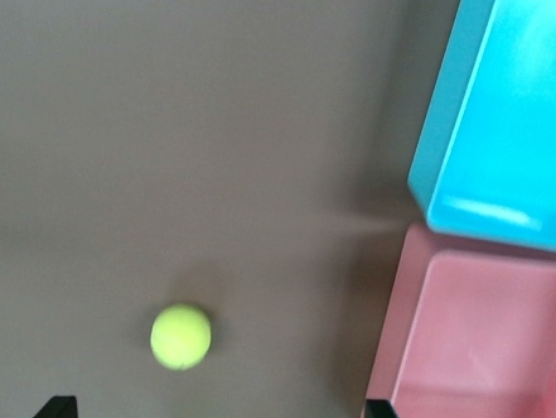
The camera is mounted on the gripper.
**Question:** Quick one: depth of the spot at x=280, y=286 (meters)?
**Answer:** It's 0.560 m away.

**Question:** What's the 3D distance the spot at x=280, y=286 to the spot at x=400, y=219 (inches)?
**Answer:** approx 6.0 in

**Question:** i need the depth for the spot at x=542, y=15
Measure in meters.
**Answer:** Close to 0.477 m.

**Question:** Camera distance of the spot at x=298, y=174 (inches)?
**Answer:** Close to 20.4 in.

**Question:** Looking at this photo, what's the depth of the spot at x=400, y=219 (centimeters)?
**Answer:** Roughly 53.8 cm from the viewpoint.

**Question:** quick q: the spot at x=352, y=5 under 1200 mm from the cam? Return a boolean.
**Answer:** True

